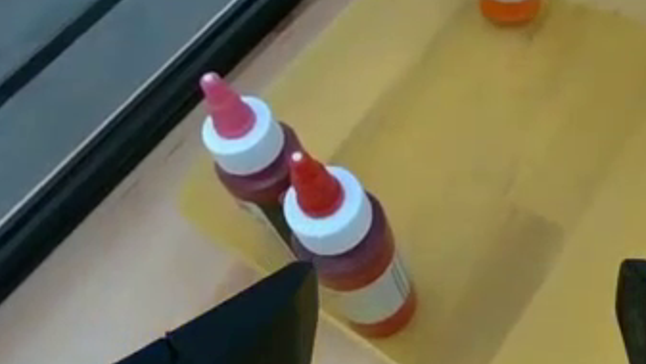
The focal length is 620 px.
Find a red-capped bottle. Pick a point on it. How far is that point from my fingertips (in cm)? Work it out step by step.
Where the fingertips would meet: pixel (472, 293), depth ≈ 11.0 cm
Red-capped bottle: pixel (330, 209), depth ≈ 19.5 cm
Ahead = object depth - fingertip depth = 19.5 - 11.0 = 8.5 cm
Right of the fingertips ≈ -3.6 cm
Down from the fingertips ≈ -1.1 cm
Straight-line distance = √(ahead² + right² + down²) = √(8.5² + (-3.6)² + (-1.1)²) = 9.3 cm
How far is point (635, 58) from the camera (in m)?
0.336
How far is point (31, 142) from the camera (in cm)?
154.5
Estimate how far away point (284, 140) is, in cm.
23.4
